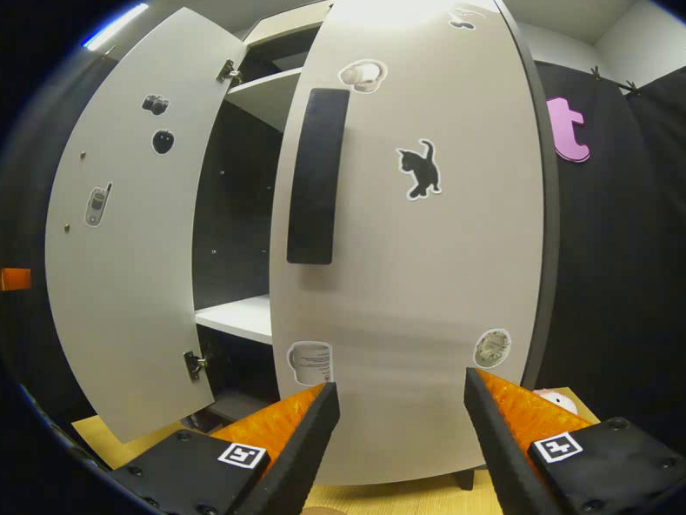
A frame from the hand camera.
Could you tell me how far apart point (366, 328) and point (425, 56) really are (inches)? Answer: 14.0 inches
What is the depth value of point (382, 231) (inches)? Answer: 9.9 inches
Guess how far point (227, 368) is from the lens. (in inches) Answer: 21.0 inches
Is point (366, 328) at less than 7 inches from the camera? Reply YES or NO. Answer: NO
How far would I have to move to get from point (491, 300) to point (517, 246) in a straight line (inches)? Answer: 2.7 inches
